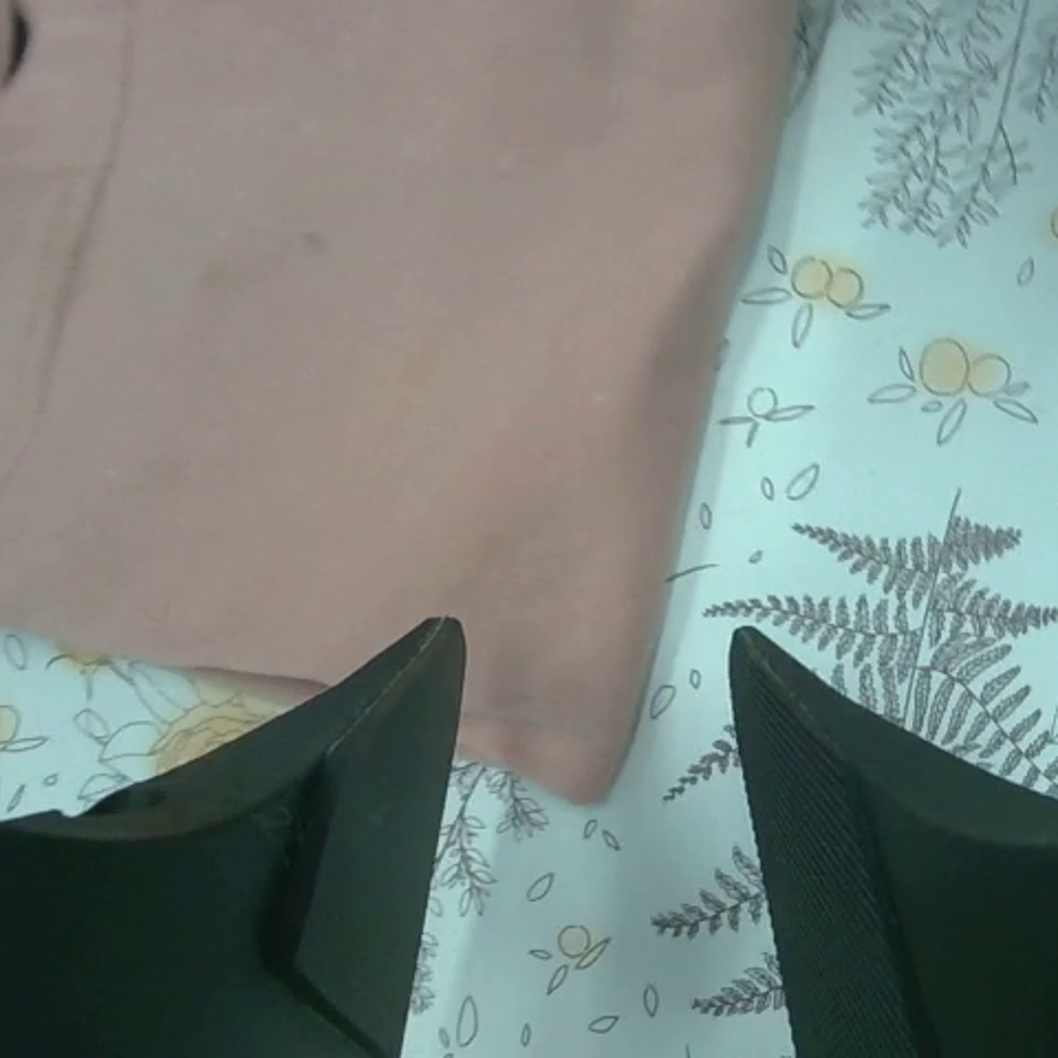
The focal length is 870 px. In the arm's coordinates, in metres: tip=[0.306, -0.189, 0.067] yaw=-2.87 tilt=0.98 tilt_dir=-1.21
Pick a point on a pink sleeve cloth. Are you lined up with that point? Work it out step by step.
Pink sleeve cloth: at (318, 307)
Going straight down, the gripper lands at: (621, 636)
Offset right in the picture ≈ -0.077 m
Offset up in the picture ≈ 0.083 m
Picture right, in the arm's axes = (cos(yaw), sin(yaw)) = (cos(-2.87), sin(-2.87)) = (-0.963, -0.268)
Picture up, in the arm's axes = (-sin(yaw), cos(yaw)) = (0.268, -0.963)
Move = offset right · picture right + offset up · picture up = -0.077 · (-0.963, -0.268) + 0.083 · (0.268, -0.963) = (0.096, -0.059) m
Goal = tip + move = (0.306, -0.189) + (0.096, -0.059) = (0.402, -0.248) m
Distance to move = √(0.096² + (-0.059)²) = 0.113 m
Lined up (within 0.02 m)? 0.113 ≥ 0.02, so no
